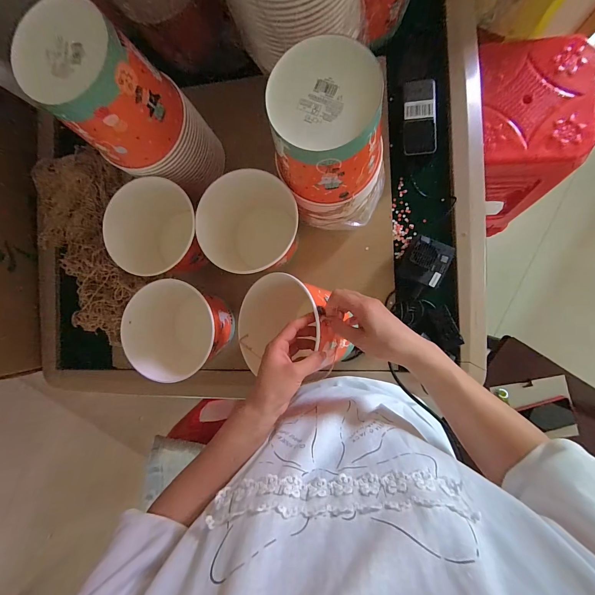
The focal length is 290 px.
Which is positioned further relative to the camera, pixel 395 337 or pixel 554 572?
pixel 395 337

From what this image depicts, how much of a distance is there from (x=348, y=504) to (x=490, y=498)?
118 mm

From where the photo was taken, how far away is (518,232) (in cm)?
122.2

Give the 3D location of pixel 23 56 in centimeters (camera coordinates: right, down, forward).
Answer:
(-32.3, -28.4, 34.3)

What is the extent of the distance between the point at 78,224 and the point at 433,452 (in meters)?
0.75

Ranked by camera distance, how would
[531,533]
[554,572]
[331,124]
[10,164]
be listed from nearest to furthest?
[554,572] → [531,533] → [331,124] → [10,164]

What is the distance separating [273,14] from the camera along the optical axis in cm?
34.2

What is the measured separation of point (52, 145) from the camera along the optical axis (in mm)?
655

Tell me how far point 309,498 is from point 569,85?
3.275 ft

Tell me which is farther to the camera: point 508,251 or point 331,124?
point 508,251

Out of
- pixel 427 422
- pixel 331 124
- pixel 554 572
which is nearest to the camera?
pixel 554 572

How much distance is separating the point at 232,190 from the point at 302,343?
270 mm

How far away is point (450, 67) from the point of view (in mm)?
539

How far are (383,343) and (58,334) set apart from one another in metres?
0.73

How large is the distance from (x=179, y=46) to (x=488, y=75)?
0.69m

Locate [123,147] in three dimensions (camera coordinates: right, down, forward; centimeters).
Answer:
(-24.8, -21.5, 41.6)

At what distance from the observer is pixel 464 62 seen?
0.54 m

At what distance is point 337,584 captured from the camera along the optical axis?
7.22 inches

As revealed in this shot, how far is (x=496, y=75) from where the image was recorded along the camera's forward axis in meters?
0.68

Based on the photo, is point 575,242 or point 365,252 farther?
point 575,242

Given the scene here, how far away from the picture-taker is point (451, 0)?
1.760 feet

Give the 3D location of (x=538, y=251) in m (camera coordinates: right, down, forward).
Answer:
(1.018, -0.194, 1.231)

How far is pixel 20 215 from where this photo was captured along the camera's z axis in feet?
2.19
